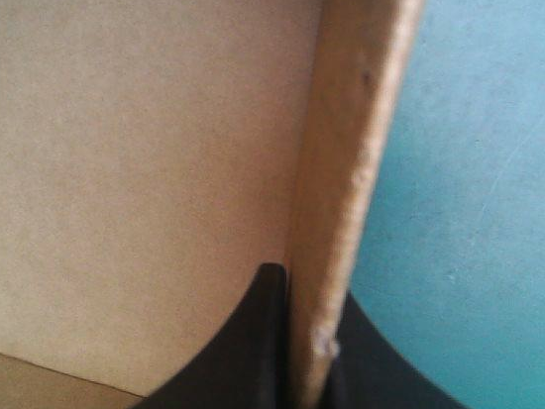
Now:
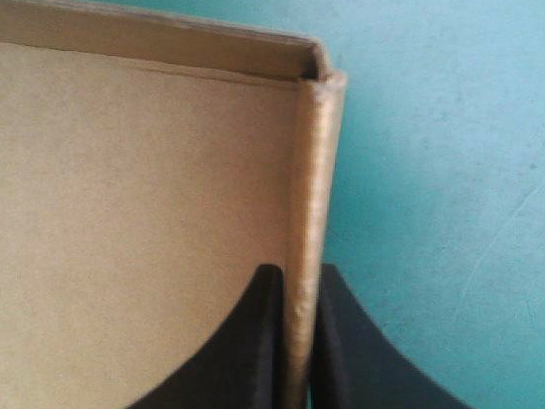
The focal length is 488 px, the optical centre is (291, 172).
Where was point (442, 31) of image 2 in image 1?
out of view
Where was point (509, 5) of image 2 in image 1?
out of view
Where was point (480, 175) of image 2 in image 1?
[520, 67]
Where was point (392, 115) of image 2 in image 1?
[437, 0]
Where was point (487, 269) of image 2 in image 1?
[519, 164]
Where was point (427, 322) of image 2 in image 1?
[454, 216]
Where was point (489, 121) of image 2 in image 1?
[534, 9]
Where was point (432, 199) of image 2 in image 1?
[470, 90]
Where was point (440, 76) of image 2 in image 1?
out of view
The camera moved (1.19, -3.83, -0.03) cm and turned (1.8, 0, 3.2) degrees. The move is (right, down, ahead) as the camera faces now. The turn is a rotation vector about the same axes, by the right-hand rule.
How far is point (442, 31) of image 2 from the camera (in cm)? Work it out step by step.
In image 1: out of view, so can't triangulate
Estimated depth ≈ 17.3 cm
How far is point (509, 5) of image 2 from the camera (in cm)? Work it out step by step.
In image 1: out of view, so can't triangulate
Estimated depth ≈ 17.0 cm
